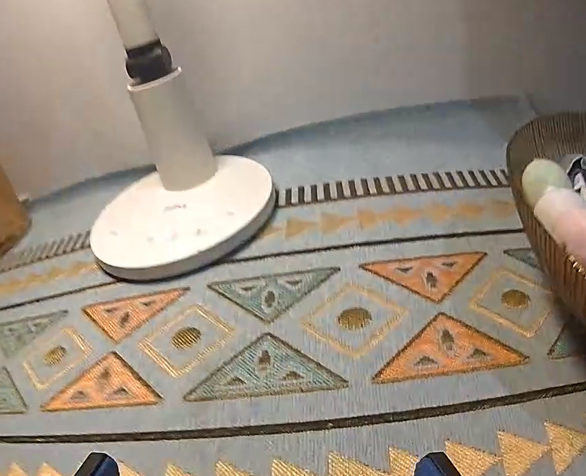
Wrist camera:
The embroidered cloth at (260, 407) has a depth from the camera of 0.195m.
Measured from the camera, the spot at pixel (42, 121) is 0.382m away.
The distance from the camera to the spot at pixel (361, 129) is 0.403m.
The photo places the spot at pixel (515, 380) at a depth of 0.184m.
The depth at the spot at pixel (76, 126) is 0.391m.
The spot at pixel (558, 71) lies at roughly 0.354m from the camera.
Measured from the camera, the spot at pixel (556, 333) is 0.203m away.
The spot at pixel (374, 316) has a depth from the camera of 0.232m.
